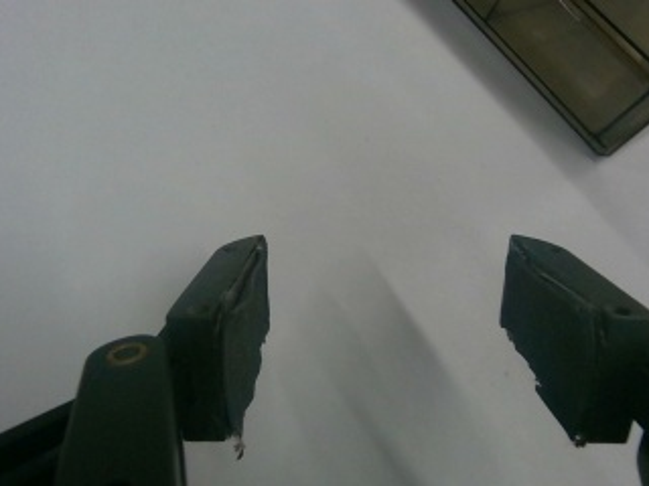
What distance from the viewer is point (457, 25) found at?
0.650 ft

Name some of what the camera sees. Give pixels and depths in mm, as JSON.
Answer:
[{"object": "box", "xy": [619, 51], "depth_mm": 155}]

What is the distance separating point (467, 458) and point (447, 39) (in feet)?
0.551

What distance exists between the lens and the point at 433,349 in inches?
5.21

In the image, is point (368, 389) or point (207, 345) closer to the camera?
point (207, 345)

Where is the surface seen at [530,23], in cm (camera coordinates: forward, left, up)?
(17.9, -8.6, 9.2)

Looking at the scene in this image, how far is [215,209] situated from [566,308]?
99 mm

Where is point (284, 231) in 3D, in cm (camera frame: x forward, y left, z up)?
(13.7, 1.2, 0.3)

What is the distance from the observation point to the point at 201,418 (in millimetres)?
68

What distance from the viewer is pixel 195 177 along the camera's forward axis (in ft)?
0.455

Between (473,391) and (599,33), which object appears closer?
(473,391)

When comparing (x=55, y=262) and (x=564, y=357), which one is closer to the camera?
(x=564, y=357)

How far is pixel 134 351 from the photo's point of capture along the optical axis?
64mm

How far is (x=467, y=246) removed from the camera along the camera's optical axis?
15.0 centimetres

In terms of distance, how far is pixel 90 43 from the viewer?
0.150 meters

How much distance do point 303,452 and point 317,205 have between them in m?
0.073

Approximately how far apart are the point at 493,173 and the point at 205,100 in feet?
0.355

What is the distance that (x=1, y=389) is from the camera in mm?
106
